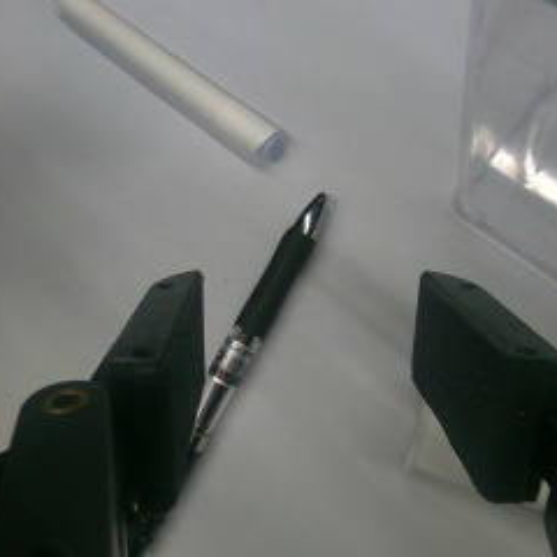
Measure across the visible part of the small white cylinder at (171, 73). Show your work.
True size ≈ 1.7 cm
Edges: (157, 94), (180, 61)
Size in pixels = √((180 − 157)² + (94 − 61)²) = 40 px
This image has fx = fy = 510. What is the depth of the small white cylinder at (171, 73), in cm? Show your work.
Depth = focal length × true size / size in pixels = 510 × 1.7 / 40 = 21.7 cm
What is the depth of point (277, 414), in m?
0.170
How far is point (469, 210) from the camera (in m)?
0.162
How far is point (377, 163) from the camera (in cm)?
17.8
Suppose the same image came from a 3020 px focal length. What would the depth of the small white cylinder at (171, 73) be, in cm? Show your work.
Depth = focal length × true size / size in pixels = 3020 × 1.7 / 40 = 128.3 cm
